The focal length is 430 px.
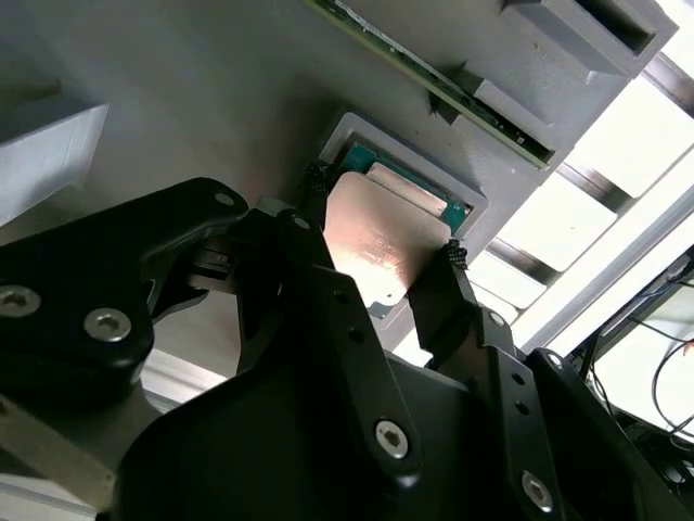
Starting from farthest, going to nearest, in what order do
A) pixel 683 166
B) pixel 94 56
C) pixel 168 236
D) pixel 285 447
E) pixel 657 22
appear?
pixel 683 166
pixel 94 56
pixel 657 22
pixel 168 236
pixel 285 447

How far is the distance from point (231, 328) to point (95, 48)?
4.50 inches

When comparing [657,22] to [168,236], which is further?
[657,22]

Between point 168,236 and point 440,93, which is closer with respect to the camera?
point 168,236

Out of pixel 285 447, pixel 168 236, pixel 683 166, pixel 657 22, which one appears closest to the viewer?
pixel 285 447

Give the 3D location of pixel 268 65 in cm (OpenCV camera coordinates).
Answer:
(-2.4, -6.0, 13.4)

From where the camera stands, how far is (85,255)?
0.073 m

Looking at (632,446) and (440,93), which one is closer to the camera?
(632,446)

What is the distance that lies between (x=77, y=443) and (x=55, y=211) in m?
0.132

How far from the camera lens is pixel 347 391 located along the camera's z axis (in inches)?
2.60

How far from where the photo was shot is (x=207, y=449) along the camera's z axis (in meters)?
0.057

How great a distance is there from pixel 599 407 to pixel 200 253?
0.099 meters

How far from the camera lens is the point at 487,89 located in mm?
115

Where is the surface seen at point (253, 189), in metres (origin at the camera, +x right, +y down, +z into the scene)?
(-0.033, -0.025, 0.155)

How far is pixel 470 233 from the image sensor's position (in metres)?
0.163

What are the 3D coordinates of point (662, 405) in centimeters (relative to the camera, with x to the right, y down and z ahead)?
(95.1, 44.0, 127.5)

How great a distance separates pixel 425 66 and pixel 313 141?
43 millimetres

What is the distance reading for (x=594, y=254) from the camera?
17.9 cm

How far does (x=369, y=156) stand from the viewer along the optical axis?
0.448ft

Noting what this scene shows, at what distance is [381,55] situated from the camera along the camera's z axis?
133mm

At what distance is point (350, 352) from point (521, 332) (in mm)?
150

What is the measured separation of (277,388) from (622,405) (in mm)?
1529

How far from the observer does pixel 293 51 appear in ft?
0.433
